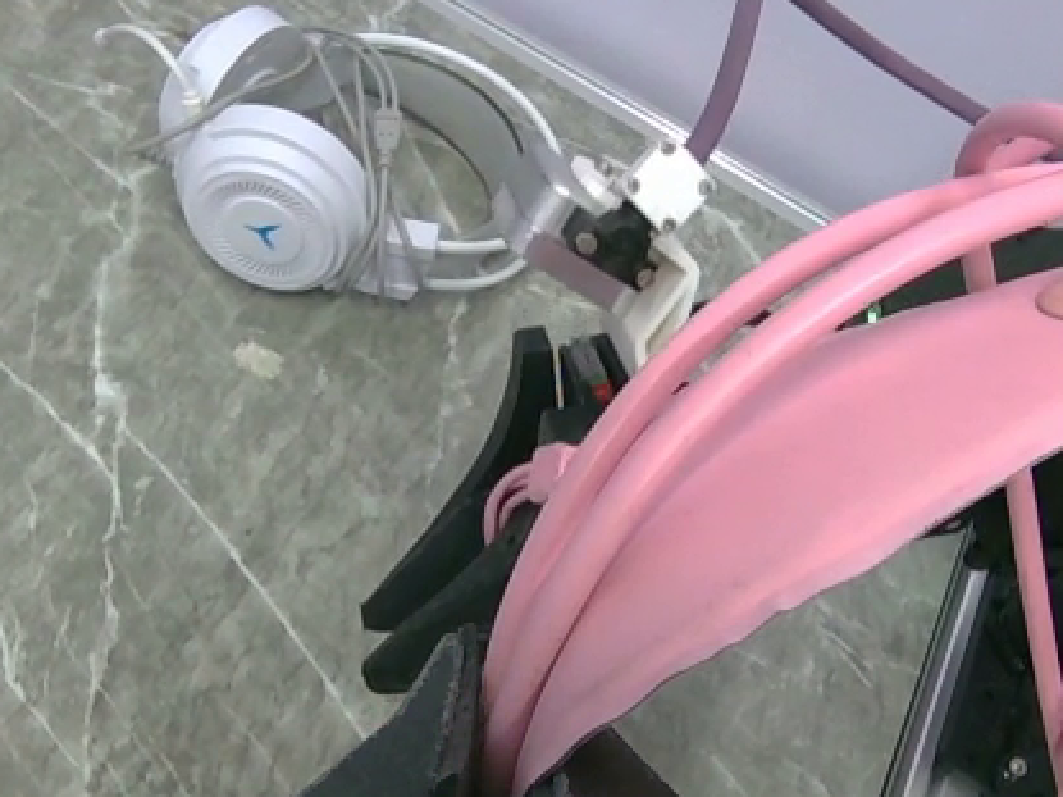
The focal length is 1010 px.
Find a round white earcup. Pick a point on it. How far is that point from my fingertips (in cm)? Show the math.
Where the fingertips would meet: pixel (522, 664), depth ≈ 14.9 cm
Round white earcup: pixel (272, 190), depth ≈ 47.0 cm
Ahead = object depth − fingertip depth = 47.0 − 14.9 = 32.1 cm
Right of the fingertips ≈ -13.1 cm
Down from the fingertips ≈ -18.4 cm
Total distance = √(ahead² + right² + down²) = √(32.1² + (-13.1)² + (-18.4)²) = 39.3 cm
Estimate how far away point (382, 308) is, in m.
0.56
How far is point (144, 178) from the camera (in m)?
0.55
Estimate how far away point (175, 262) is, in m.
0.53
